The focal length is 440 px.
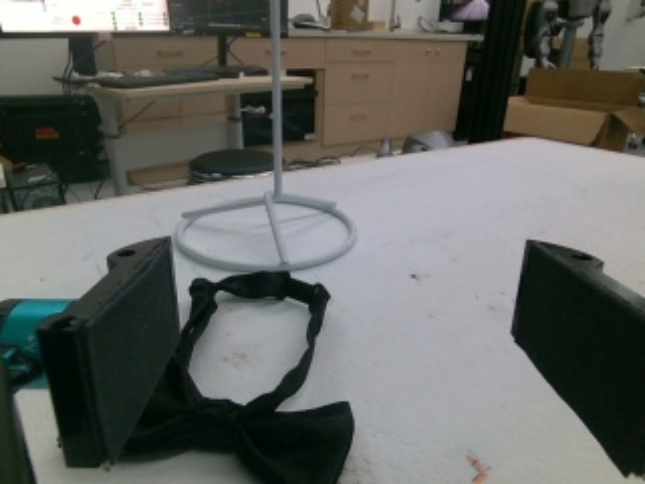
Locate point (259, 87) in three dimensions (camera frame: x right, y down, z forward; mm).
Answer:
(-231, -557, 1571)

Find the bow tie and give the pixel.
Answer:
[265,424]

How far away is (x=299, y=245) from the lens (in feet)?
1.052

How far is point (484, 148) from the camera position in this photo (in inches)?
24.98

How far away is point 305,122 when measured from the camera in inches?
117.14

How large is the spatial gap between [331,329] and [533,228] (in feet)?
0.715

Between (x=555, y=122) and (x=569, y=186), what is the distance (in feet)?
5.731

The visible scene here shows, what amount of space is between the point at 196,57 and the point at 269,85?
3.398ft

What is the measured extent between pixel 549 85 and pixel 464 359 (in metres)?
2.566

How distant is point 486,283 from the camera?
0.277 metres

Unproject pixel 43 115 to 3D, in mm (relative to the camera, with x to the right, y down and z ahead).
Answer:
(-1518, -685, 2294)

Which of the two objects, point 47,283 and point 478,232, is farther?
point 478,232

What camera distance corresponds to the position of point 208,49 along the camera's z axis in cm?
240.1

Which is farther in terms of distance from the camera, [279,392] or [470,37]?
[470,37]

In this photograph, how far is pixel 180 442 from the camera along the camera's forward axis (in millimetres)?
150

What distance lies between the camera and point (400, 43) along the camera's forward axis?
3.155 meters

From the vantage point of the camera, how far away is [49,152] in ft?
7.785

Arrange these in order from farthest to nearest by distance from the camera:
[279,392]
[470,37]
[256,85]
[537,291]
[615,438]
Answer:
[470,37] → [256,85] → [279,392] → [537,291] → [615,438]
